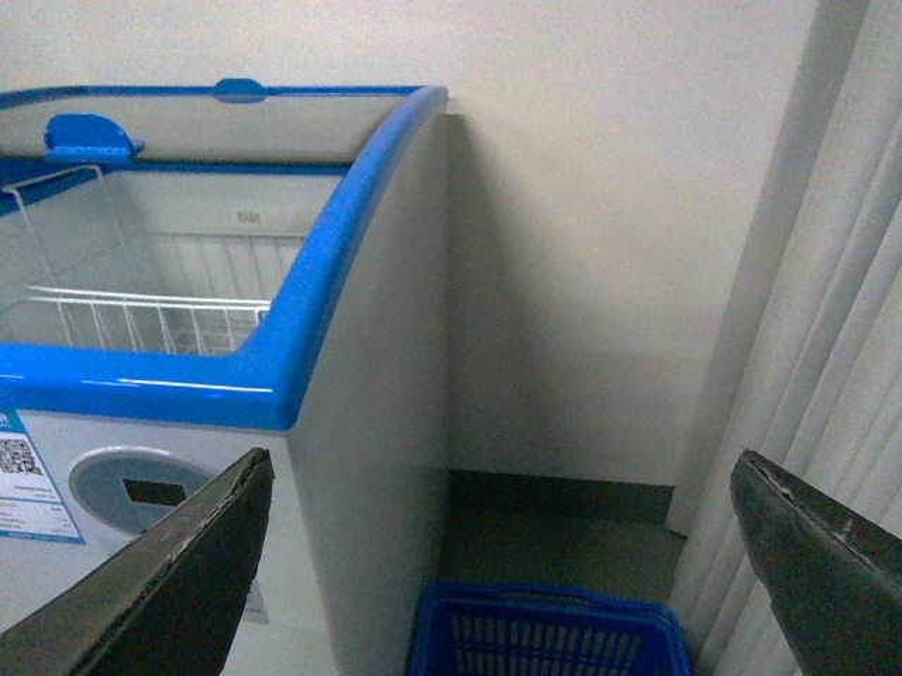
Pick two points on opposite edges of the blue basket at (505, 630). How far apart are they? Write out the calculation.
Real size ≈ 31.8 cm
Edge pixels: (417, 629), (678, 629)
Size in the image = 678 − 417 = 261 px
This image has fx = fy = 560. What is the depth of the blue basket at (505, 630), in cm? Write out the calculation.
Distance = focal length × real size ÷ size in the image = 560 × 31.8 ÷ 261 = 68.2 cm
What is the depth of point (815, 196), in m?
0.541
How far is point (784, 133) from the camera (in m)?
0.656
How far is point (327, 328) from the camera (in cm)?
31.2
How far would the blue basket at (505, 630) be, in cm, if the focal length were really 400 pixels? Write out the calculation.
Distance = focal length × real size ÷ size in the image = 400 × 31.8 ÷ 261 = 48.7 cm
